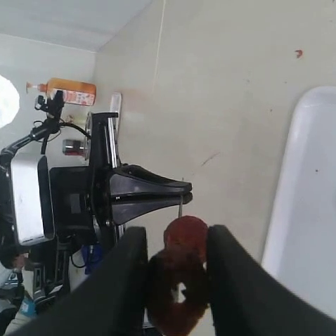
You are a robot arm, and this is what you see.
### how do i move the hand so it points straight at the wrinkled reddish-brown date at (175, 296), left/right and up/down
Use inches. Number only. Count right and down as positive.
-0.1, 0.2

